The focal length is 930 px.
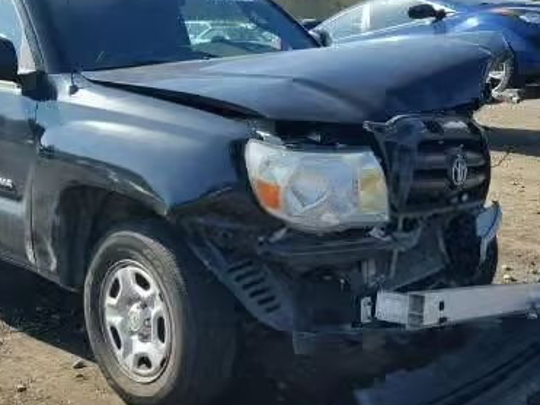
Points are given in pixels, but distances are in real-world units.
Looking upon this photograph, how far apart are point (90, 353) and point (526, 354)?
2055 mm

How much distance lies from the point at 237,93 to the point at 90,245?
1077 mm

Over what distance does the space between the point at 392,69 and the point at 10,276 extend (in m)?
3.16

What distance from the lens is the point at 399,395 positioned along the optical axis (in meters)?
3.40

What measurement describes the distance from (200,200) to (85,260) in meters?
0.91

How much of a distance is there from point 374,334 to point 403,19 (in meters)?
7.89

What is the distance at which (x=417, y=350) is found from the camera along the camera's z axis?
3950mm

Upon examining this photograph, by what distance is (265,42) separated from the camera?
499 cm

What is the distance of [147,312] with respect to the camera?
376 cm

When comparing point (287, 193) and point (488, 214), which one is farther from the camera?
point (488, 214)

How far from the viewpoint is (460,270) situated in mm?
4083

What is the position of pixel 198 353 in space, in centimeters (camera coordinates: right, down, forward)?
(-27, 57, 352)

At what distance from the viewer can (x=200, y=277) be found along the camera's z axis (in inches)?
139

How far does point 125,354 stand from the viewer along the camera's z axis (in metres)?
3.87

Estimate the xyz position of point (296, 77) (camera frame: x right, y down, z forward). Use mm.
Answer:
(101, -483, 3616)

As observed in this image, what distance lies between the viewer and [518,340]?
398cm

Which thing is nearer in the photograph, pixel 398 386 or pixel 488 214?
pixel 398 386

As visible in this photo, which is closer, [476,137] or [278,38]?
[476,137]

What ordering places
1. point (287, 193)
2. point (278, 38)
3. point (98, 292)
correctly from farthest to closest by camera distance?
point (278, 38)
point (98, 292)
point (287, 193)

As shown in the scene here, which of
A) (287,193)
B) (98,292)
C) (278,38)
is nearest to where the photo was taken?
(287,193)

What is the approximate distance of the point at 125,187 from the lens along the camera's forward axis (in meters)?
3.65

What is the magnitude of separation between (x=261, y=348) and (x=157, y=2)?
1.87m

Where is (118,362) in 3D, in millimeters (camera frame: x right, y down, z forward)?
(-637, 671, 3905)
